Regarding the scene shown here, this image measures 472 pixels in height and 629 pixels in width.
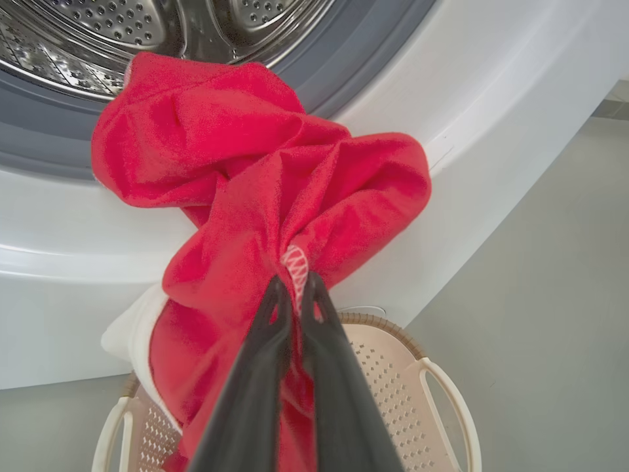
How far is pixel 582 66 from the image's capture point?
0.659 ft

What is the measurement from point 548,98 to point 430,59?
0.290 ft

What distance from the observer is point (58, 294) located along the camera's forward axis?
0.235 m

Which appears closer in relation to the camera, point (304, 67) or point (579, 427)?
point (304, 67)

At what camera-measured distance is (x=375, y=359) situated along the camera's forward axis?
1.189ft

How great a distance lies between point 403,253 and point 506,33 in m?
0.199

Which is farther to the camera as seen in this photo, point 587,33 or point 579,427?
point 579,427

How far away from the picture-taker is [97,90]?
0.215 metres

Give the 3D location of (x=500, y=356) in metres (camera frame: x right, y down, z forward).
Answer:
(0.308, 0.201, 0.527)

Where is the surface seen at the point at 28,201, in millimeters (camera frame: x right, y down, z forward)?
(-183, -23, 191)

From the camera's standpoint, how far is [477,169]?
25.3cm

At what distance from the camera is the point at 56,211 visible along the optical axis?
20.1 cm

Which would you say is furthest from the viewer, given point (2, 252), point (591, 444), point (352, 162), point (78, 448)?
point (591, 444)

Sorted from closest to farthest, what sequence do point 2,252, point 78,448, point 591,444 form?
point 2,252 < point 78,448 < point 591,444

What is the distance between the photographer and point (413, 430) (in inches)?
12.40

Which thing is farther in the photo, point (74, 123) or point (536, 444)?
point (536, 444)

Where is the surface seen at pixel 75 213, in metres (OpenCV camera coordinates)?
(-0.164, -0.016, 0.207)

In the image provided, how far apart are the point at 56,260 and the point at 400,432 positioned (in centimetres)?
36.2

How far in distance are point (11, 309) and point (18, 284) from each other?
42 millimetres

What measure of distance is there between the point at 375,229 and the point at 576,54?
0.178 m

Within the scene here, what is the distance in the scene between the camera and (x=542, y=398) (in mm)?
492

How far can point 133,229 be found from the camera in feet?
0.754

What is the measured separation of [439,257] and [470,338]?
0.263 metres
